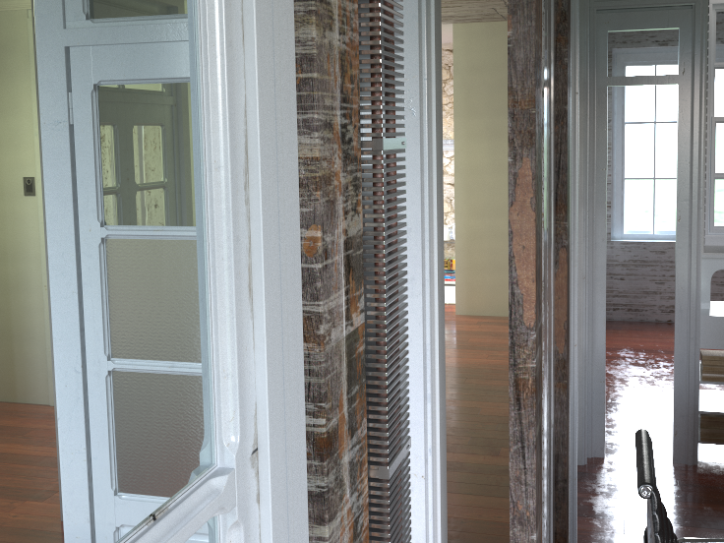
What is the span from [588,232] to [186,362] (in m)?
4.43

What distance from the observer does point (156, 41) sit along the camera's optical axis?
638mm

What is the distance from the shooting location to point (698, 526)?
4.18 meters

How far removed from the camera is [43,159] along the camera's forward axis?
521 millimetres

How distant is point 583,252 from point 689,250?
1.89ft

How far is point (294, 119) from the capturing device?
83 centimetres

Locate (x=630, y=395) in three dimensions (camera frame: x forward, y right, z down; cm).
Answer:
(621, 191, 89)

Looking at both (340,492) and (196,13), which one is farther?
(340,492)

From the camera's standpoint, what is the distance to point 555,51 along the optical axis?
3261 millimetres

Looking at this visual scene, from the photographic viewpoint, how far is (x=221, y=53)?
2.34 feet

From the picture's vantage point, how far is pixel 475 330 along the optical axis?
837 cm

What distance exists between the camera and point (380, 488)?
1.08 m

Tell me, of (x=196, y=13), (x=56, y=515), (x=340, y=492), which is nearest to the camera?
(x=56, y=515)

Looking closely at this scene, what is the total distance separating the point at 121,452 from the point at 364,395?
46 cm

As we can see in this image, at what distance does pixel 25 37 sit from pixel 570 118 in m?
3.16

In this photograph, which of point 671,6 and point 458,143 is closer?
point 671,6

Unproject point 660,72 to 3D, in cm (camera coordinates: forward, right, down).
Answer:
(469, 165, -110)

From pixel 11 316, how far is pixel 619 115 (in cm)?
852

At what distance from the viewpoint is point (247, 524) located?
2.58ft

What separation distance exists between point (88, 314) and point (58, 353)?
0.12 ft

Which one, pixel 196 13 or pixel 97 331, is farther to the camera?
pixel 196 13

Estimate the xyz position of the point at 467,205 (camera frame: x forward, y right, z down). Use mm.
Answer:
(8877, 1086, -682)

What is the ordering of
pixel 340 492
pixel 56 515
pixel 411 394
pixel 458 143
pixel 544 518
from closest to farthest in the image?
1. pixel 56 515
2. pixel 340 492
3. pixel 411 394
4. pixel 544 518
5. pixel 458 143
